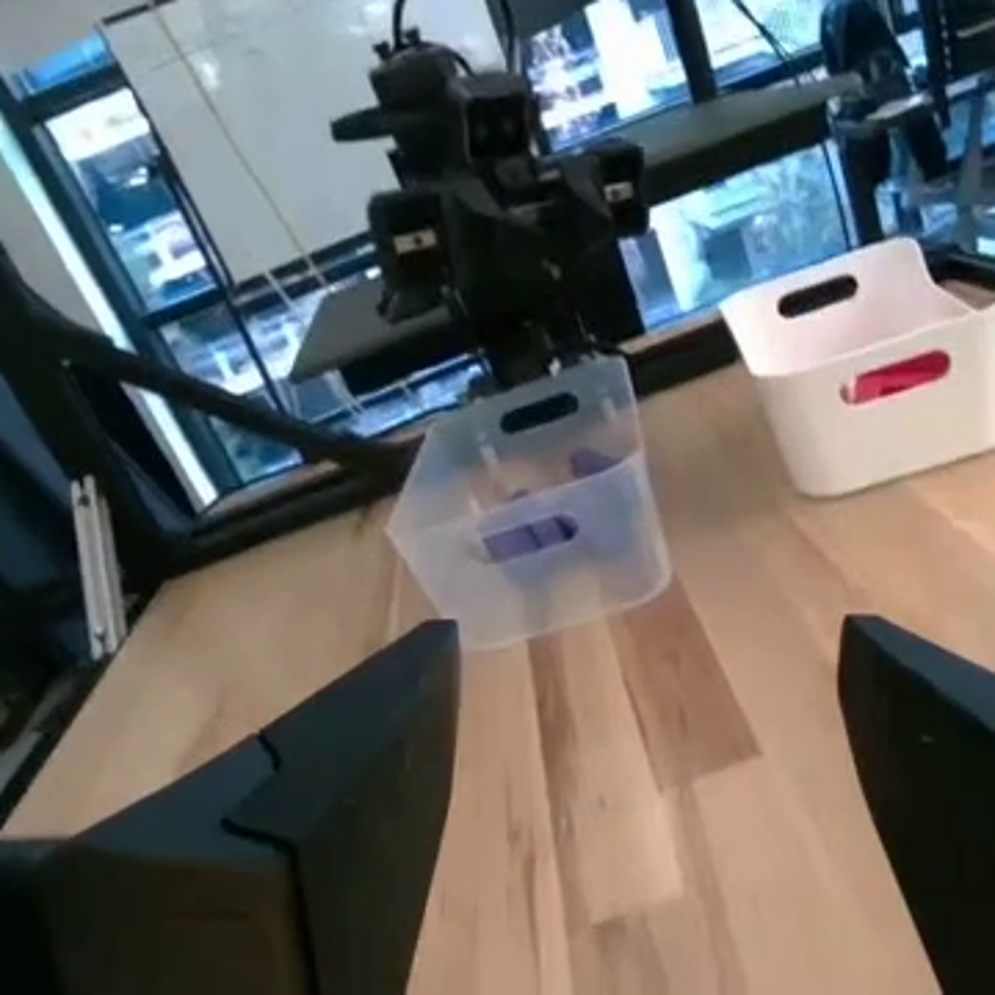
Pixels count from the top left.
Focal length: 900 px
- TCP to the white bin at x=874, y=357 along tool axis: 36.2 cm
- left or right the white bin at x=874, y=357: right
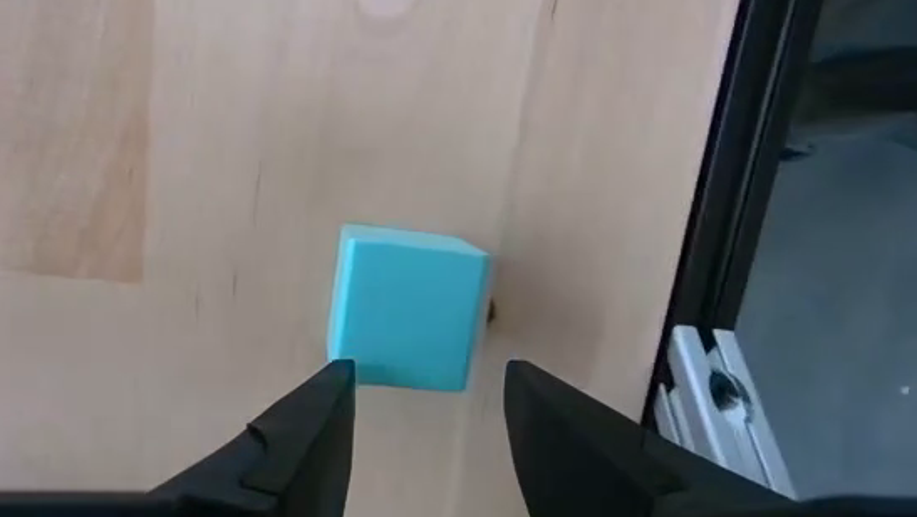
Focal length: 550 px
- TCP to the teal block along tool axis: 1.7 cm
